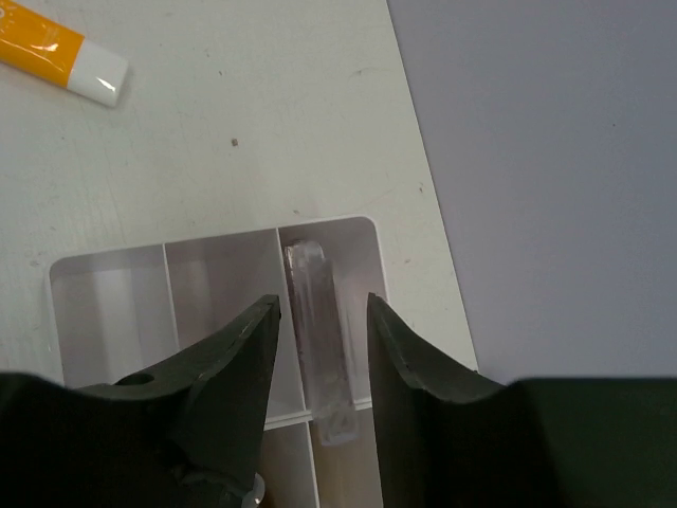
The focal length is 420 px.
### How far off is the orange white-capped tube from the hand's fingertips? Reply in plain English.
Something like 9 in.

